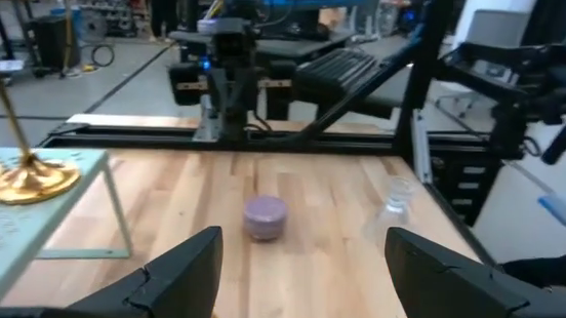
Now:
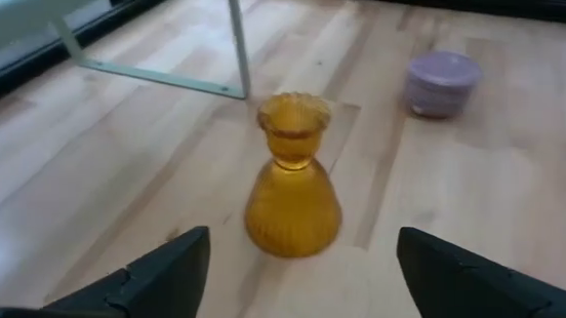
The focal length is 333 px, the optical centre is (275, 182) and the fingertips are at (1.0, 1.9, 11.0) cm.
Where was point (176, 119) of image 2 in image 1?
[74, 288]
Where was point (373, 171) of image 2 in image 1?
[238, 291]
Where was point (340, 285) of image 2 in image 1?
out of view
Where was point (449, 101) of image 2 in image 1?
[274, 229]
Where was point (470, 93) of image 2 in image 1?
[285, 221]
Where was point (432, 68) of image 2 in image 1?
[258, 210]
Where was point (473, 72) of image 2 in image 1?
[283, 208]
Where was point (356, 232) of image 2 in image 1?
out of view
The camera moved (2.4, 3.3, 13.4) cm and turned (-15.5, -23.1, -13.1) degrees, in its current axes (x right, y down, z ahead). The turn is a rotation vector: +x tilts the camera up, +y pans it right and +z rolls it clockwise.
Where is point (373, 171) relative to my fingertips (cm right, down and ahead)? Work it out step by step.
In image 1: (238, 291)
Lens distortion: small
Corrected for the turn = (238, 291) rotated by (15.5, 23.1, 13.1) degrees = (360, 203)
Shift in y = 203 - 171 = 32 px
Pixels from centre = 203 - 182 = 21 px
Depth = (focal length * move down - pixels from centre * move ahead) / shift = (333 * 3.3 - 21 * 13.4) / 32 = (1098.9 - 281.4) / 32 = 817.5 / 32 = 25.5 cm
Right of the camera = (x - centre x) * depth / focal length = (373 - 275) * 25.5 / 333 = 7.5 cm
Down from the camera = (y - centre y) * depth / focal length = (171 - 182) * 25.5 / 333 = -0.8 cm
Offset = (right, down, depth) - fingertips = (7.5, -0.8, 25.5) - (1.0, 1.9, 11.0) = (6.5, -2.7, 14.5) cm
Between the fingers? no
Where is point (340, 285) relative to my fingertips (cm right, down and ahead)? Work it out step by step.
In image 1: out of view, so can't triangulate
Estimated depth ~ 20.1 cm
Right of the camera = (x - centre x) * depth / focal length = (340 - 275) * 20.1 / 333 = 3.9 cm
Down from the camera = (y - centre y) * depth / focal length = (285 - 182) * 20.1 / 333 = 6.2 cm
Offset = (right, down, depth) - fingertips = (3.9, 6.2, 20.1) - (1.0, 1.9, 11.0) = (2.9, 4.3, 9.1) cm
Between the fingers? no
